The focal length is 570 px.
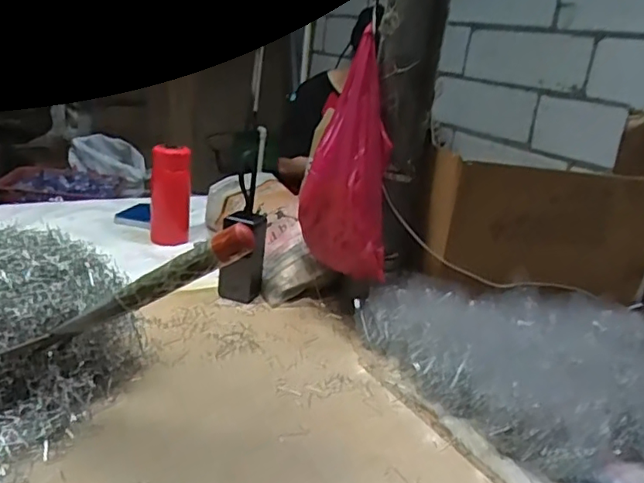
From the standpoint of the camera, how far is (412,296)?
792mm

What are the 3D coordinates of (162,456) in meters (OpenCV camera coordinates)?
(-0.148, 0.199, 0.528)

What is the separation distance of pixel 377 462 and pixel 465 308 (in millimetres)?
287

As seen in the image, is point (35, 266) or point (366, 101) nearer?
point (35, 266)

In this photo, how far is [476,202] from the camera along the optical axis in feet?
2.666

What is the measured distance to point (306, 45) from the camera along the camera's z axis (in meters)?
2.659

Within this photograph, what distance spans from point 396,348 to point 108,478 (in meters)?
0.377

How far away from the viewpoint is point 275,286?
86.7 cm

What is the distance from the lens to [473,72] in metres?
2.123

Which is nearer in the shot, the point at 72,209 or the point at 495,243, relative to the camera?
the point at 495,243

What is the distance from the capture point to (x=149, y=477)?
0.503 meters

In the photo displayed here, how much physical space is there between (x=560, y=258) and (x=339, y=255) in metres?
0.348

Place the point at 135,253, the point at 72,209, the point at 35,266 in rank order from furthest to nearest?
the point at 72,209, the point at 135,253, the point at 35,266

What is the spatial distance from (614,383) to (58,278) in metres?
0.618

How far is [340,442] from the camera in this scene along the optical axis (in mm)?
582

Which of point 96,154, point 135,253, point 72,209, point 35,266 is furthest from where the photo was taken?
point 96,154

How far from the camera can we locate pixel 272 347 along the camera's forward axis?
0.737 metres

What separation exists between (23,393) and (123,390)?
0.343ft

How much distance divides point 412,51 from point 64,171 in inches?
80.28

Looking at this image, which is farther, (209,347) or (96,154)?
(96,154)

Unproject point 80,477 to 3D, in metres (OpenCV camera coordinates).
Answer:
(-0.208, 0.204, 0.494)

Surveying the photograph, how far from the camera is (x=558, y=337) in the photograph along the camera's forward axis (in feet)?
2.463

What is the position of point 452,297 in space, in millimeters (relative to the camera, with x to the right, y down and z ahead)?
(180, 77, 789)
